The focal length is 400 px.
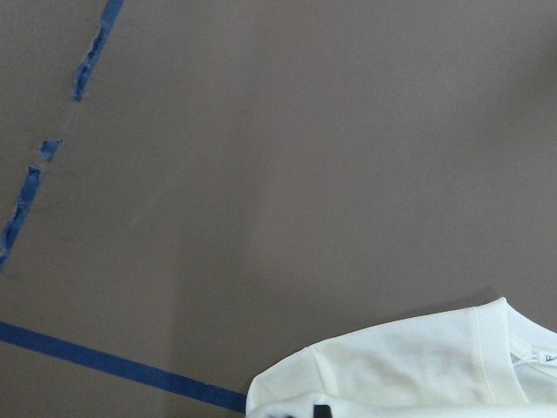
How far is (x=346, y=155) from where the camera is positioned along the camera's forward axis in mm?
274

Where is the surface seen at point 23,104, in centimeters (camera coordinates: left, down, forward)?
(16.1, -6.7, 25.4)

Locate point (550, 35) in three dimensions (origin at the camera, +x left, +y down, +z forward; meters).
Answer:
(-0.212, -0.137, 0.313)

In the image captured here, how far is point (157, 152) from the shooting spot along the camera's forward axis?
0.258 metres

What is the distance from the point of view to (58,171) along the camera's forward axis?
0.249 metres

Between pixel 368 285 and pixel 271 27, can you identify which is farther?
pixel 271 27

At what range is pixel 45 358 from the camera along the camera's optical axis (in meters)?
0.228

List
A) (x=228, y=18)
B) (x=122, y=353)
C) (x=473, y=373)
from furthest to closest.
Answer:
(x=228, y=18), (x=473, y=373), (x=122, y=353)

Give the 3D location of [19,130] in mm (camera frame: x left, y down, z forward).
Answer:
(161, -51, 251)

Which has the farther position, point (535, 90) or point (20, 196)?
point (535, 90)

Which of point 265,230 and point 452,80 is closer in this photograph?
point 265,230

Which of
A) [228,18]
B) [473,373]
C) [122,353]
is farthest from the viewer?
[228,18]

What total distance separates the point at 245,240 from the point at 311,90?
114 mm

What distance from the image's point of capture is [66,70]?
26.2 centimetres

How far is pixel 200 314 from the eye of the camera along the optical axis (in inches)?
9.57

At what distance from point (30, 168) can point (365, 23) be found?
0.247 m

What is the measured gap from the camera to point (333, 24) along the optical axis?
11.49 inches

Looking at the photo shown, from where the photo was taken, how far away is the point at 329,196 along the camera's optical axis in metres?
0.267

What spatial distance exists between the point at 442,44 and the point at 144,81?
216mm

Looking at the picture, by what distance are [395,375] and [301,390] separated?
0.193 feet

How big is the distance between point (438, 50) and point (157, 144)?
0.699 feet

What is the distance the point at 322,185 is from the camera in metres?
0.268

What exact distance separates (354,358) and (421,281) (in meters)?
0.066
